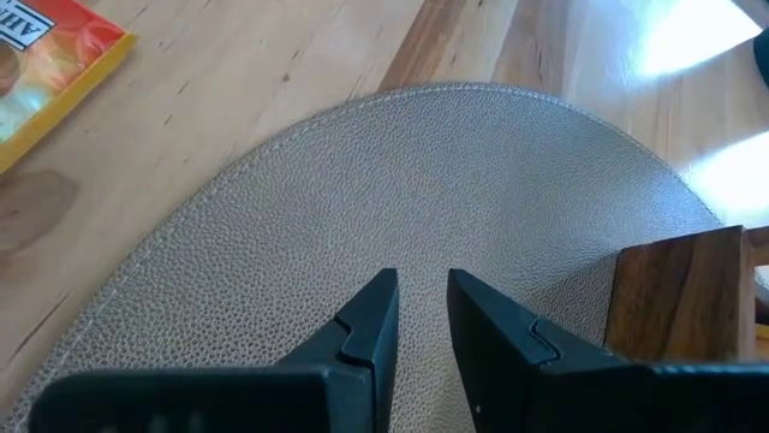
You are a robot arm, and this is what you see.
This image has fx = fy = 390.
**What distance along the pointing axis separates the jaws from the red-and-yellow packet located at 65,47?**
0.022 m

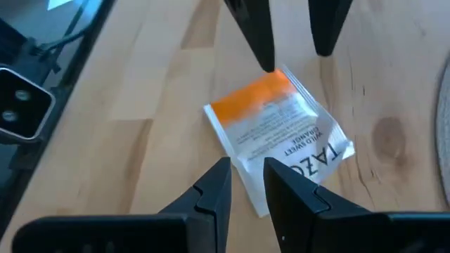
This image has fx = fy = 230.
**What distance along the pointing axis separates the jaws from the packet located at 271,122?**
0.043 m

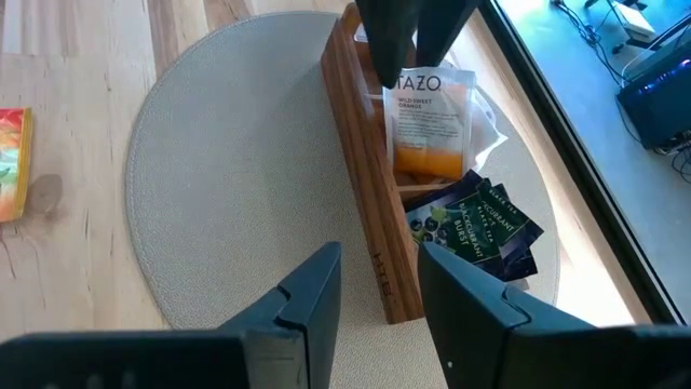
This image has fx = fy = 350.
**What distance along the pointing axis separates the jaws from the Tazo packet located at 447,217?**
0.120 m

